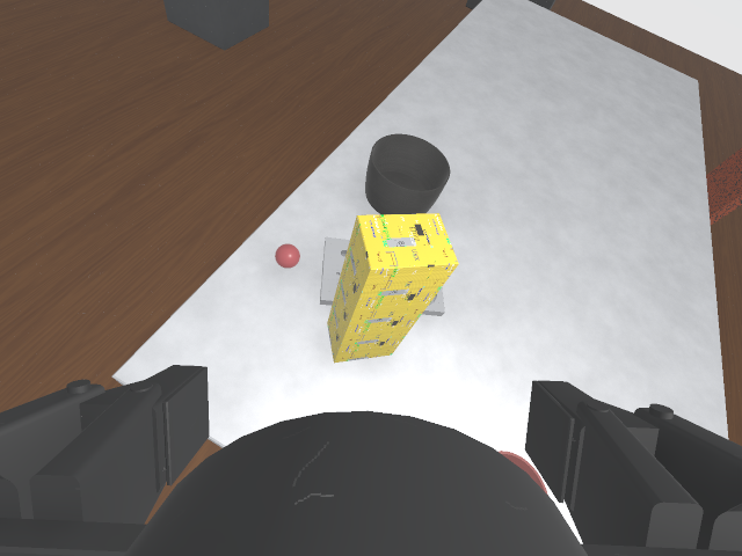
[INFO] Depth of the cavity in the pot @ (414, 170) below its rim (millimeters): 75 mm
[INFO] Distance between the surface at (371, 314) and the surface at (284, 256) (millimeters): 192 mm
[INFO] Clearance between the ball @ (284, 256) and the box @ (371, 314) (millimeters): 91 mm
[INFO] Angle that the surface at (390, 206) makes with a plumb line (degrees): 6°
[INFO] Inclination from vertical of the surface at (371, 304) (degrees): 0°
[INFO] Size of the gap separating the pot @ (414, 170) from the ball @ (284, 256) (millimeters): 158 mm
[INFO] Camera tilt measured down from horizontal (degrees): 56°
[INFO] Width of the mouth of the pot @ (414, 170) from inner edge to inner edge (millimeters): 125 mm
